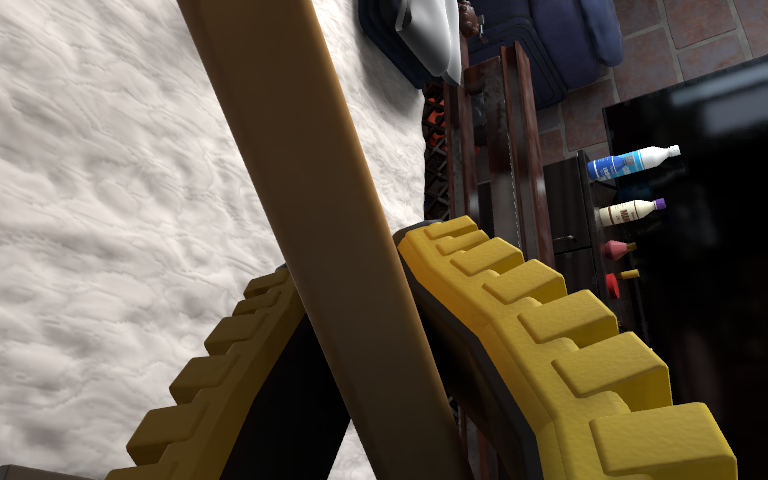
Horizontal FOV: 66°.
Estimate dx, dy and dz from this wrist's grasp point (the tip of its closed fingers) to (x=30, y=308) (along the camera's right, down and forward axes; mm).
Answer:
(-278, 40, 330)

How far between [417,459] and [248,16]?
63 millimetres

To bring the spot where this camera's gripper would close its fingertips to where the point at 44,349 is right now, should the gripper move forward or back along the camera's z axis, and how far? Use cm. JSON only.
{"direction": "forward", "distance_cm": 33.2}

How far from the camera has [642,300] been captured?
1.724m

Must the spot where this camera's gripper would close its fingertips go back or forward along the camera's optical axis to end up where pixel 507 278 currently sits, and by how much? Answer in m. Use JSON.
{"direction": "back", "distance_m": 0.038}

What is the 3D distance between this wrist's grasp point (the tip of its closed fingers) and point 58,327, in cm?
43.6

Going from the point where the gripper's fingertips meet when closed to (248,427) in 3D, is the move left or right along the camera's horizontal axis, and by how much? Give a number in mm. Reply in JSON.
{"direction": "left", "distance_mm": 20}

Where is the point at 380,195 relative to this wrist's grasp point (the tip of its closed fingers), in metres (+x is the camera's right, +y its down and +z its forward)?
(-0.004, -0.090, 0.866)

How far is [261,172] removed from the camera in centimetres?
6.9

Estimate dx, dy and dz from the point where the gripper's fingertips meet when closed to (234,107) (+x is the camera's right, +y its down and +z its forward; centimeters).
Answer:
(-1.5, -2.9, -7.3)

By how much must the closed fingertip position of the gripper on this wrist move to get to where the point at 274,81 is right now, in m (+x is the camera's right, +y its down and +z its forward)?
(-0.011, -0.032, -0.074)

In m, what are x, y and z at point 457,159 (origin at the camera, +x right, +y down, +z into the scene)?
(0.154, -0.169, 1.244)

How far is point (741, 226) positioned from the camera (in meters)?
1.653

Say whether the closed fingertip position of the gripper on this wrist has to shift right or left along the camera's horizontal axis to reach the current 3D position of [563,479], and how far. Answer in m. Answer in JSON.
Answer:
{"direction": "right", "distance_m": 0.022}

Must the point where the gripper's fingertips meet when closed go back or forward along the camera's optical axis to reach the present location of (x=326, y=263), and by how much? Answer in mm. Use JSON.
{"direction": "back", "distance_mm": 66}

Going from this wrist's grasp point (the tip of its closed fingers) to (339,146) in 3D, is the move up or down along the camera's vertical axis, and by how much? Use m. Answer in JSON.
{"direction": "up", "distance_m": 0.025}

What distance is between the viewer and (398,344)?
0.079 metres

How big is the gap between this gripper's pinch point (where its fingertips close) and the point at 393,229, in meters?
0.877

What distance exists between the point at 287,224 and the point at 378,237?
0.45 inches
